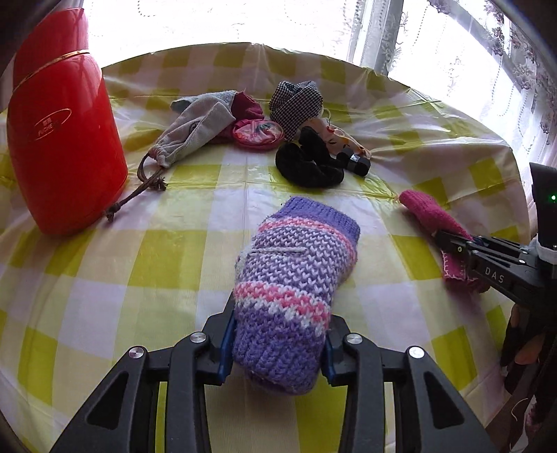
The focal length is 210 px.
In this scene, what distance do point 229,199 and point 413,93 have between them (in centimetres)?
49.0

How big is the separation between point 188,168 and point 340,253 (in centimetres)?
20.3

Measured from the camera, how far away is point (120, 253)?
13.9 centimetres

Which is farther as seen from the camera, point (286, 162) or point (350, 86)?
point (350, 86)

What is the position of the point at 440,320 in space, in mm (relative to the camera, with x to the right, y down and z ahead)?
(142, 69, 132)

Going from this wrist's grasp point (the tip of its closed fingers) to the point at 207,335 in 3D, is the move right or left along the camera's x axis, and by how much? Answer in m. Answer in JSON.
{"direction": "left", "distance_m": 0.026}

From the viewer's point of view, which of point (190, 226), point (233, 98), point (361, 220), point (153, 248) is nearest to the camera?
point (153, 248)

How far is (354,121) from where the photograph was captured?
0.353 metres

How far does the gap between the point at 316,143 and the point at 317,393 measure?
9.81 inches

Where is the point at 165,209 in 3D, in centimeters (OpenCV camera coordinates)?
(-10.1, -2.8, 17.8)

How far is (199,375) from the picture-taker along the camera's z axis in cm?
6.2

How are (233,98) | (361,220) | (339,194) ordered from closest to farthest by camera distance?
(361,220), (339,194), (233,98)

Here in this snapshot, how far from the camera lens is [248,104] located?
295 mm

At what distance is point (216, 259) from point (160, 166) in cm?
15.0

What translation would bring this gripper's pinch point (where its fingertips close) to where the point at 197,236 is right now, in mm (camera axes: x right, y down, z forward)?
(-61, -37, 31)

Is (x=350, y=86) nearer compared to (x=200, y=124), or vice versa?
(x=200, y=124)

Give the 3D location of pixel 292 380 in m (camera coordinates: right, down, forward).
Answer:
(0.007, 0.053, 0.067)

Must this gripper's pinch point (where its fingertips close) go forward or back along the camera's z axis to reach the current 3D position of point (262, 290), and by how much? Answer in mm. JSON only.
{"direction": "back", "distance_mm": 45}

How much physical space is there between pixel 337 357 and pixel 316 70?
0.482 m

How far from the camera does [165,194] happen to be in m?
0.191

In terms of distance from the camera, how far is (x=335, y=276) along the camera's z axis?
0.097 m

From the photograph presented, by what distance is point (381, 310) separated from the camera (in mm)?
137

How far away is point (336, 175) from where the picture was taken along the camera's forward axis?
234 mm

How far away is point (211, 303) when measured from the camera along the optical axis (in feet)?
0.418

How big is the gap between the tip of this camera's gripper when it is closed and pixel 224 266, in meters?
0.042

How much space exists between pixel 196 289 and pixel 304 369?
9.1cm

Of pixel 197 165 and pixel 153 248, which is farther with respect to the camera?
pixel 197 165
